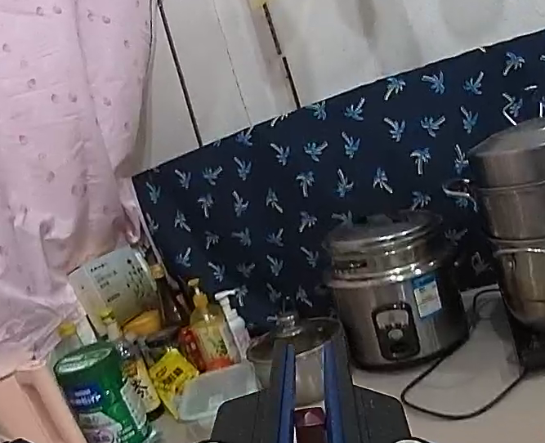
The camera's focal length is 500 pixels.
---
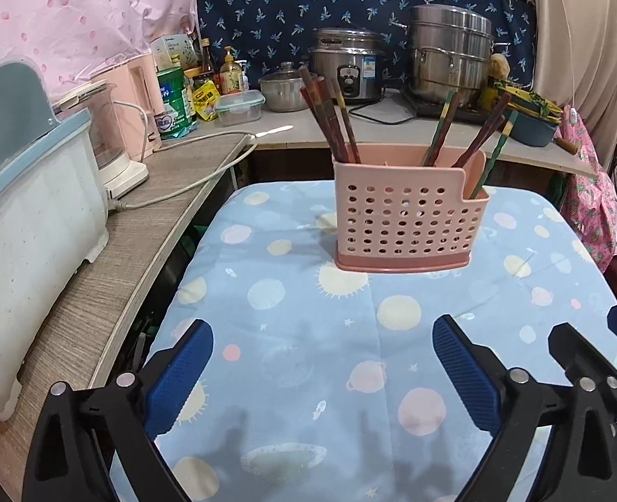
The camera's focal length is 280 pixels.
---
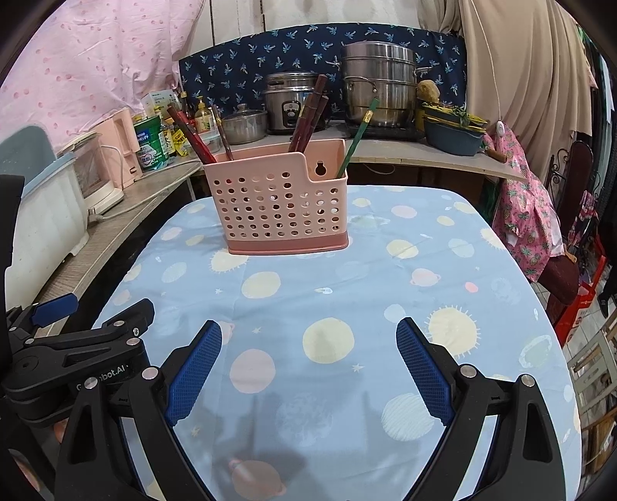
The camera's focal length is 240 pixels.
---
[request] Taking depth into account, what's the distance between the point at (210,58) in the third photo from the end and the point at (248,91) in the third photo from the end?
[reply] 14.3cm
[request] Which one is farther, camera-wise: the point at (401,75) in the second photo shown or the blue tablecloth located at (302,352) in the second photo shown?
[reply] The point at (401,75) in the second photo shown
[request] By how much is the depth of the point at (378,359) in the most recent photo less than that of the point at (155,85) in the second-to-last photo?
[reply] 24.8cm
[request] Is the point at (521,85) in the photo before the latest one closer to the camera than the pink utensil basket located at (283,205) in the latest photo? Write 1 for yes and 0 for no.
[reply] 0
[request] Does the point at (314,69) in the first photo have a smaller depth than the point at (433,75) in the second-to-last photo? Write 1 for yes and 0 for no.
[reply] 0
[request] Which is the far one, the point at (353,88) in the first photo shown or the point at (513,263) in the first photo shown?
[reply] The point at (353,88) in the first photo shown
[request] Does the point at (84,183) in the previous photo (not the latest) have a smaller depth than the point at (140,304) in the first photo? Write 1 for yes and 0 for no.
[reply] 1
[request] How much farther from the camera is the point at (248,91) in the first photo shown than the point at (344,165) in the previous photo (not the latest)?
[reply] 99.9cm
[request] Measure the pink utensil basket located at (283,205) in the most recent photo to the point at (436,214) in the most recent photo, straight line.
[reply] 28.6cm
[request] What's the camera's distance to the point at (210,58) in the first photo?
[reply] 127.4cm
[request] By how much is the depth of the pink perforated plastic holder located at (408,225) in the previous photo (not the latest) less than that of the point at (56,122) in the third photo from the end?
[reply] 74.1cm
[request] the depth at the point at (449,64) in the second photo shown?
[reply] 58.0cm
